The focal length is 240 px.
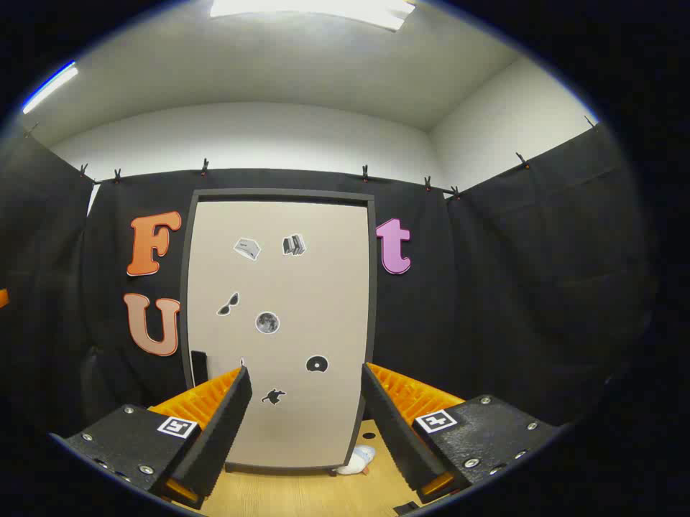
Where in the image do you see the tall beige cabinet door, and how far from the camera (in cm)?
(279,330), 40.4 cm

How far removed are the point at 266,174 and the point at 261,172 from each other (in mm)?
29

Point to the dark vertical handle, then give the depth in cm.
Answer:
[199, 368], 33.8 cm

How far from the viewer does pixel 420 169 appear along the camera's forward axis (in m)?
1.861

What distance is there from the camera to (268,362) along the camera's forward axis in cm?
38.7

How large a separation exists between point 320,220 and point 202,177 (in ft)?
2.913

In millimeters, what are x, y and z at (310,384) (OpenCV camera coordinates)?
(-57, 290, 398)

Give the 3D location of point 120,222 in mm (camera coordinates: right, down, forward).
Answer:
(-1047, -215, 686)

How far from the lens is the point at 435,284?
1112mm

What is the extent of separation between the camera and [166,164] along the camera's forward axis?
113.4 centimetres

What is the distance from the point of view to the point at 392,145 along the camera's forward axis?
1825 millimetres

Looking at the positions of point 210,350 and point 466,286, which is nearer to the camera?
point 210,350

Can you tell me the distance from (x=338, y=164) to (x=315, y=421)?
5.594 ft

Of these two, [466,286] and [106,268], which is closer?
[106,268]

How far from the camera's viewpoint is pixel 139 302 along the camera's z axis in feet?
2.168

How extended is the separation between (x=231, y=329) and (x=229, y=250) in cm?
17.8

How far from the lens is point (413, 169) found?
1.829 m

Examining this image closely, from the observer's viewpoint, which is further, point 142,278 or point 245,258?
point 142,278

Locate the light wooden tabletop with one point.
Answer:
(299, 495)

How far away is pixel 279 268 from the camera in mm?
425
